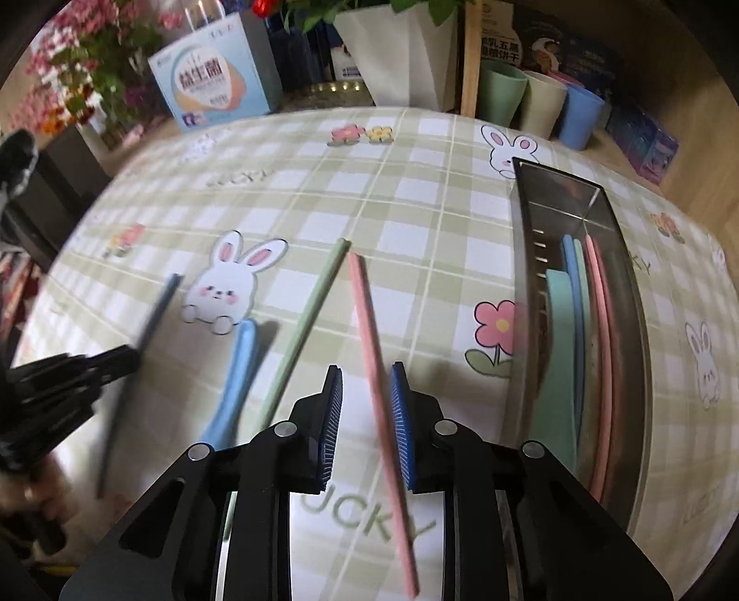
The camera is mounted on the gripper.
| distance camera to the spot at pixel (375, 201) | 23.5cm |
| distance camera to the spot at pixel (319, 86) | 48.0cm |
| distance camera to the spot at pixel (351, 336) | 17.7cm |
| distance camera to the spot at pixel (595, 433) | 12.5cm |
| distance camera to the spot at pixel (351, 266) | 20.2cm |
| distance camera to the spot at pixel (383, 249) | 20.8cm |
